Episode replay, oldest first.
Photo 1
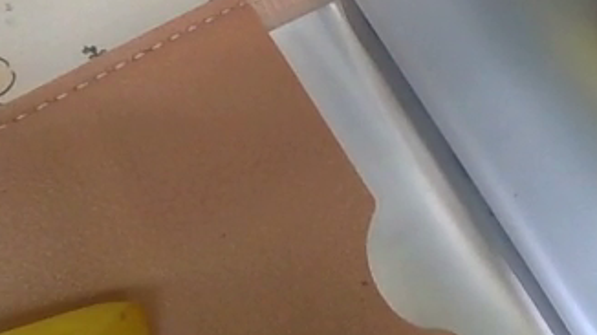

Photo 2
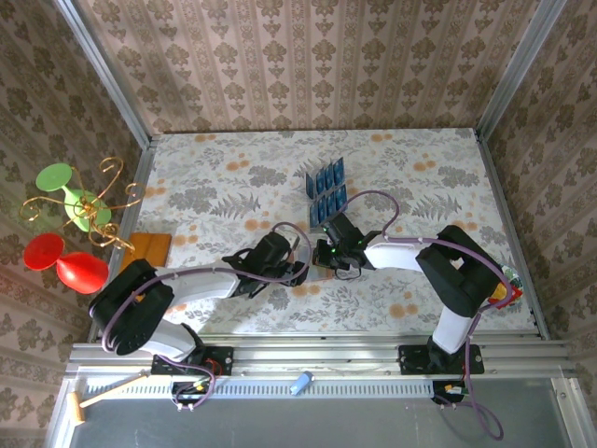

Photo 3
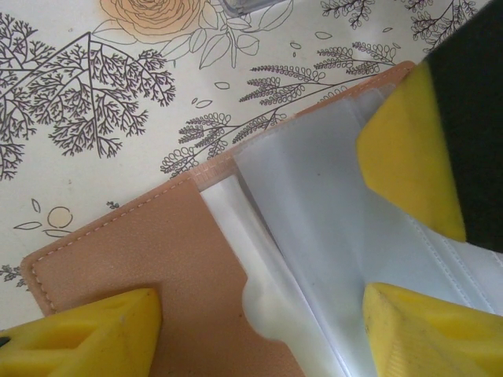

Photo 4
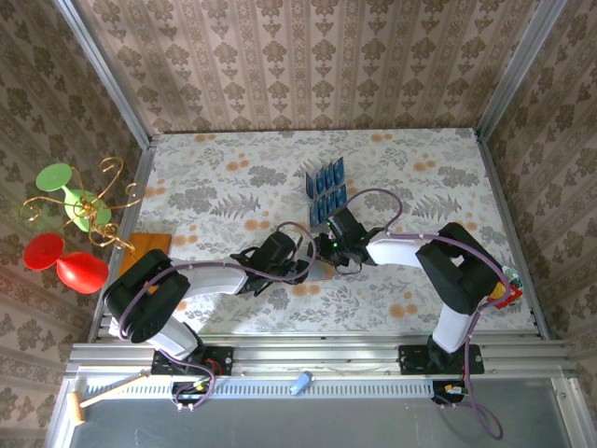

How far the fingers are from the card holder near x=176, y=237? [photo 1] 3.9 centimetres
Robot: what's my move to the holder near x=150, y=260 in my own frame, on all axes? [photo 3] left: 3.6 centimetres, up: 0.7 centimetres, forward: 1.1 centimetres
